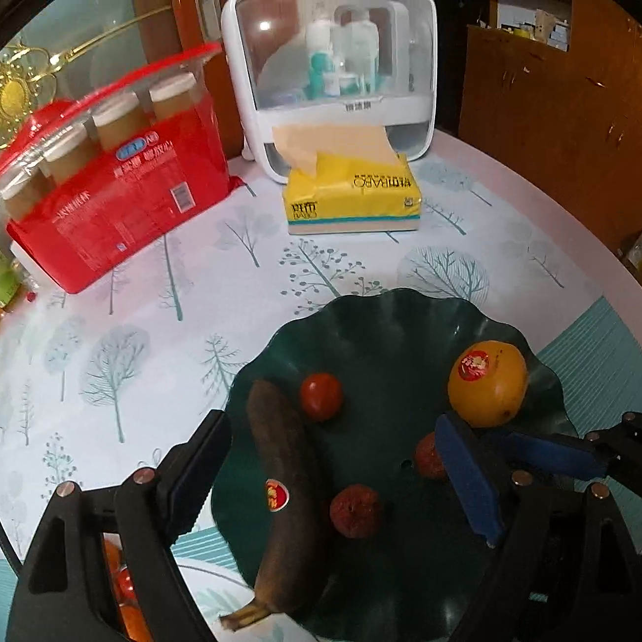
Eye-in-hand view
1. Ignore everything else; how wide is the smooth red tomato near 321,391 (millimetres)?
26 millimetres
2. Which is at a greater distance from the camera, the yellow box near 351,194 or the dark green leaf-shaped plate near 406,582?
the yellow box
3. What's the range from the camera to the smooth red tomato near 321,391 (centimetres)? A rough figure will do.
18 centimetres
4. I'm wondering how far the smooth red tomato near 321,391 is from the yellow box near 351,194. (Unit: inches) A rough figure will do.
7 inches
